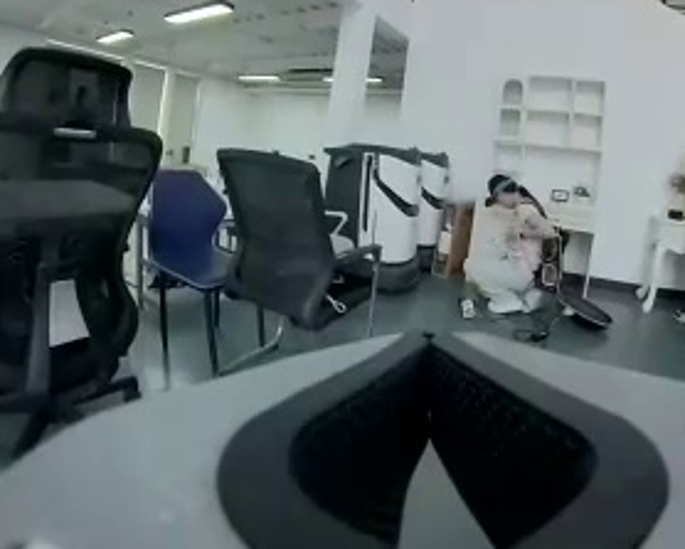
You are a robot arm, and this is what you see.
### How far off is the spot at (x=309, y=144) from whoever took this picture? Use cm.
About 571.5 centimeters

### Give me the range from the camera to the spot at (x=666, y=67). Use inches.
About 83.3 inches

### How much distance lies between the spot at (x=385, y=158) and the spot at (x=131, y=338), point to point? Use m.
About 2.018 meters

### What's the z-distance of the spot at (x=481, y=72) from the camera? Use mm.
About 3069 millimeters

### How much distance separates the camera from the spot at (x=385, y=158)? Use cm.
About 258.7 centimeters

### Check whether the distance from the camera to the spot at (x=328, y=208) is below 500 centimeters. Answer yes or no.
Yes

